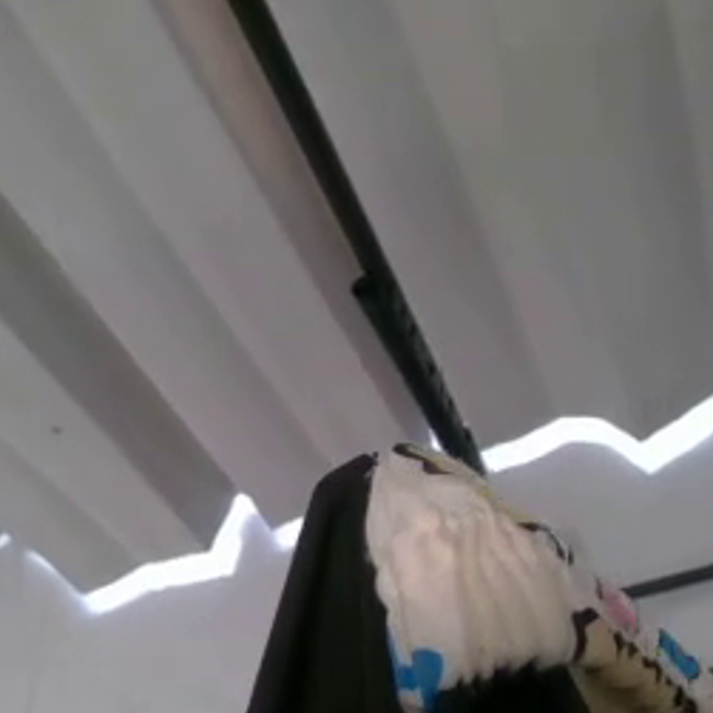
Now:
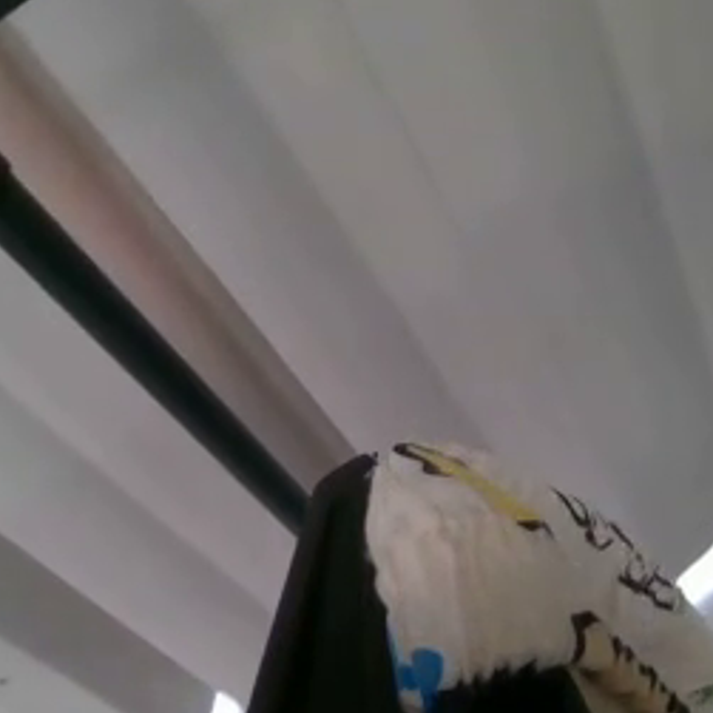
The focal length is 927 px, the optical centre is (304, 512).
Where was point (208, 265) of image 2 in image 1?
[296, 58]
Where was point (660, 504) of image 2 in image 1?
[649, 369]
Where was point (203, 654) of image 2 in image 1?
[231, 442]
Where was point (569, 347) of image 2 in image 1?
[587, 190]
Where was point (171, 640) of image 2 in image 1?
[206, 421]
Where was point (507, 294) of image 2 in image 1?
[541, 128]
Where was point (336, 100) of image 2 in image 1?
out of view
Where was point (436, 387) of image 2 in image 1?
[469, 212]
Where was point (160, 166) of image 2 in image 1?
out of view
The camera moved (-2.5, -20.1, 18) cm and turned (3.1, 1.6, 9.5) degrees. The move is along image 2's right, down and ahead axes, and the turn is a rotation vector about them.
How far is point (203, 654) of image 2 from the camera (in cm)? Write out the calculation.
Same point in image 1: (231, 442)
Lens distortion: small
With the camera's turn undone = (231, 442) rotated by (-3.1, -1.6, -9.5) degrees = (199, 507)
Shift in y = 507 - 654 = -147 px
Pixels from centre = 507 - 512 = -5 px
Depth = (focal length × move down - pixels from centre × move ahead) / shift = (927 × (-20.1) - (-5) × 18) / (-147) = (-18632.7 - (-90)) / (-147) = -18542.7 / (-147) = 126.1 cm
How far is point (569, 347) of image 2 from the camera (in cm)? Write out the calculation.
Same point in image 1: (587, 190)
Lens distortion: small
With the camera's turn undone = (587, 190) rotated by (-3.1, -1.6, -9.5) degrees = (503, 208)
Shift in y = 208 - 347 = -139 px
Pixels from centre = 208 - 512 = -304 px
Depth = (focal length × move down - pixels from centre × move ahead) / shift = (927 × (-20.1) - (-304) × 18) / (-139) = (-18632.7 - (-5472)) / (-139) = -13160.7 / (-139) = 94.7 cm
